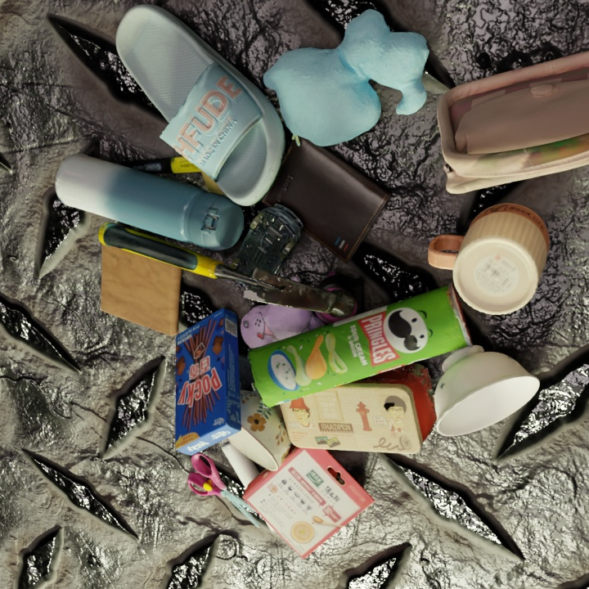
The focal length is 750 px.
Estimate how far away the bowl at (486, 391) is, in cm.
80.5
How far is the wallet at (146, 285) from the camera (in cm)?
93.5
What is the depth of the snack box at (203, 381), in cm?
88.2
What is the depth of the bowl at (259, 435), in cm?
91.5
